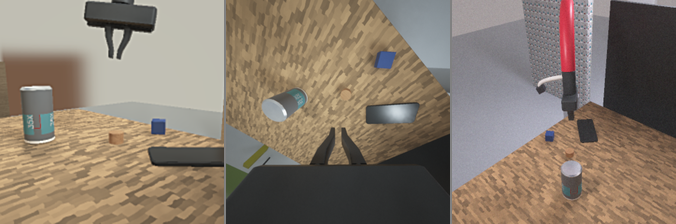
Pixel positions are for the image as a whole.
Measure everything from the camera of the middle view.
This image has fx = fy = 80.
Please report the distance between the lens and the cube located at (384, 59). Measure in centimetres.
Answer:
Looks like 19.6 centimetres.
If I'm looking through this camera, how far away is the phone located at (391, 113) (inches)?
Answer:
About 11.2 inches.
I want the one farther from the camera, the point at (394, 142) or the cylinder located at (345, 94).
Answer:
The point at (394, 142) is deeper.
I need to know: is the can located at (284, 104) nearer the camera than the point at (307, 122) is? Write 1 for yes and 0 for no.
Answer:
1
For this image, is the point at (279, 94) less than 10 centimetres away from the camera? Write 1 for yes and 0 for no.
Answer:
0
